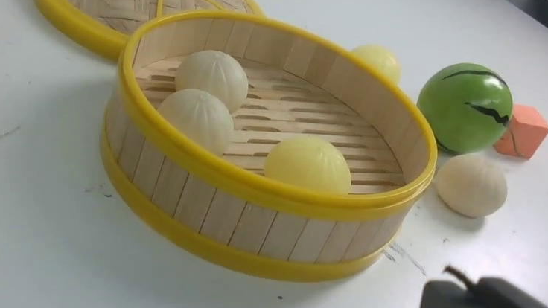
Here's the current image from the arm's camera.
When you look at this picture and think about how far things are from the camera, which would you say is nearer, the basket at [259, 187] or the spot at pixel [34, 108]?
basket at [259, 187]
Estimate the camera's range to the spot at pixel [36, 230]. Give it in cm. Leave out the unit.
36.6
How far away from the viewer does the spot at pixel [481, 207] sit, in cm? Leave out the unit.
52.1
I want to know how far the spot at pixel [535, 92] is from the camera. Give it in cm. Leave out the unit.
79.4
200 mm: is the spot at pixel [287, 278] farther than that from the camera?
Yes
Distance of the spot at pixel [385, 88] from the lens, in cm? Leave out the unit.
52.2
